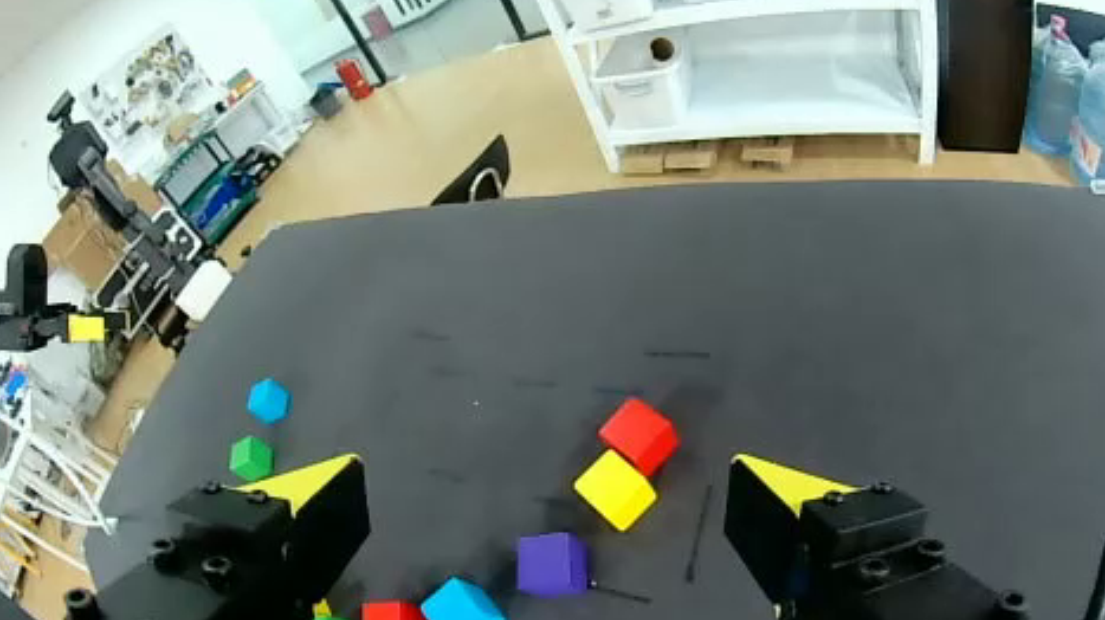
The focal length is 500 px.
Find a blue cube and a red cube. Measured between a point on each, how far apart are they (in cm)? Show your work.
Blue cube: at (462, 614), depth ≈ 22.6 cm
Red cube: at (635, 434), depth ≈ 26.7 cm
Difference in the image plane ≈ 13.5 cm
Depth difference = 26.7 − 22.6 = 4.1 cm
Total distance = √(difference in the image plane² + depth difference²) = √(13.5² + 4.1²) = 14.1 cm
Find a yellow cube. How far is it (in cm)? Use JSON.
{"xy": [614, 483], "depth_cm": 25.1}
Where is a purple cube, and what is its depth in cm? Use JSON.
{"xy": [552, 559], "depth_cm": 23.3}
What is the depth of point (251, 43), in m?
3.687
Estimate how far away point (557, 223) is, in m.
0.475
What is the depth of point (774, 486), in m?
0.085
